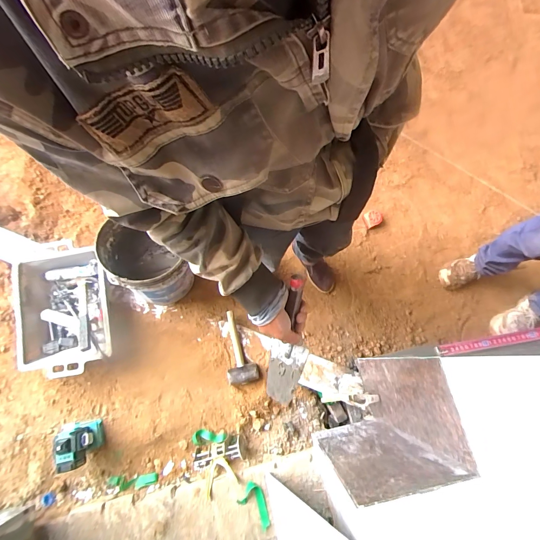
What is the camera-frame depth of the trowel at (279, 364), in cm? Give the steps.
Edges: (302, 277), (277, 402)
Real size parallel to the image plane ≈ 24.9 cm
Apparent size = √((302 - 277)² + (402 - 277)²) = 127 px
Focal length ≈ 310 px
Distance = focal length · real size / apparent size = 310 · 24.9 / 127 = 60.8 cm
